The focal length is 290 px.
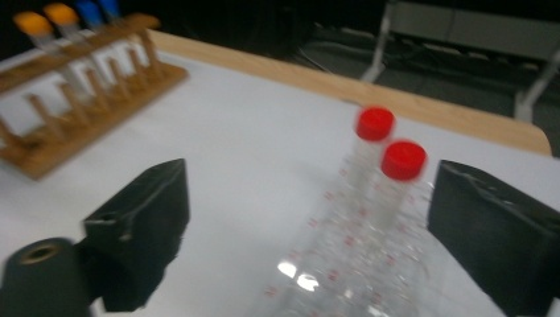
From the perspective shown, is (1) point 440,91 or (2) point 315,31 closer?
(1) point 440,91

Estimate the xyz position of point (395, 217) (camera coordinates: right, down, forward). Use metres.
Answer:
(0.068, 0.034, 0.167)

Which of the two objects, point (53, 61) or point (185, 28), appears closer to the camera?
point (53, 61)

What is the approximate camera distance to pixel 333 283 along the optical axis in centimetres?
21.2

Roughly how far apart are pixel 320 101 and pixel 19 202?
1.154ft

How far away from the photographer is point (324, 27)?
2096 mm

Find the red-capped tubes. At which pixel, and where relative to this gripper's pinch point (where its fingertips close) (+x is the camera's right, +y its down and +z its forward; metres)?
[403,161], offset (0.050, -0.005, 0.024)

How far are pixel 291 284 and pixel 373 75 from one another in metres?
1.575

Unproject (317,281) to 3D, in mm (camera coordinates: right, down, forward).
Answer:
(29, 93, 215)

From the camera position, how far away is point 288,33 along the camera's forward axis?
164.9 centimetres

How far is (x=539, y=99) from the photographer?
1481 mm

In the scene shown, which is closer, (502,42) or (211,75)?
(211,75)

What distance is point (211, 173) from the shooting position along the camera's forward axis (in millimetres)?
301

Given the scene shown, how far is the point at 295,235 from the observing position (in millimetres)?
248

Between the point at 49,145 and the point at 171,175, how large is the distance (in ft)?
1.070

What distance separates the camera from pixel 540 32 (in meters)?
1.234

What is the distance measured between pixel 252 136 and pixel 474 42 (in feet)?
5.034

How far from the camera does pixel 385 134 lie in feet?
0.511
